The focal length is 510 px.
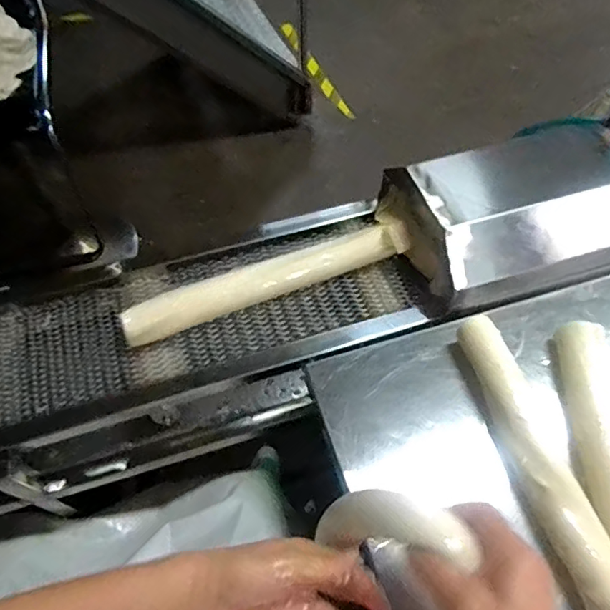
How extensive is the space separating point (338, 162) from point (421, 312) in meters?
1.552

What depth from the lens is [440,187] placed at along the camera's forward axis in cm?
59.5

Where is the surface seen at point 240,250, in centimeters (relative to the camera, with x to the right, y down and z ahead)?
(-8.7, -7.2, 68.6)

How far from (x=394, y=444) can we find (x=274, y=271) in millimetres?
245

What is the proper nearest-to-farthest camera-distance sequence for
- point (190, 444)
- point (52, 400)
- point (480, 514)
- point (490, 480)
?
point (480, 514) → point (490, 480) → point (52, 400) → point (190, 444)

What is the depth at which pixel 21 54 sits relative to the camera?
1.078 m

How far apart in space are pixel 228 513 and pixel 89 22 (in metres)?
1.877

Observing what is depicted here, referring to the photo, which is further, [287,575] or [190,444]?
[190,444]

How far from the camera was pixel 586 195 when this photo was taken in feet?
1.915

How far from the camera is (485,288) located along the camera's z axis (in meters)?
0.602

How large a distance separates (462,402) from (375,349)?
4.44 inches

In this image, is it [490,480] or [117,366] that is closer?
[490,480]

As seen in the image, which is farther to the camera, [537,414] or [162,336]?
[162,336]

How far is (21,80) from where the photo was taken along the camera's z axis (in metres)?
1.107

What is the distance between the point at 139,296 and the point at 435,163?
40.1 cm

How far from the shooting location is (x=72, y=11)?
1780 millimetres

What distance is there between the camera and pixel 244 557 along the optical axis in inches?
15.86

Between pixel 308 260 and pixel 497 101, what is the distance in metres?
2.056

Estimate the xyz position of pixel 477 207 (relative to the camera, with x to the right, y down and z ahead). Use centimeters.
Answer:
(19.5, -11.0, 57.9)

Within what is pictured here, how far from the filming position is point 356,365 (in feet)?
1.928

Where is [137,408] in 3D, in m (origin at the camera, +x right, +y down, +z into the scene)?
(-0.187, 0.115, 0.571)

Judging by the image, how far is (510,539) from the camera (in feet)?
1.147

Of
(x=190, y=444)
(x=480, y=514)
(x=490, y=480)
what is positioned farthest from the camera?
(x=190, y=444)
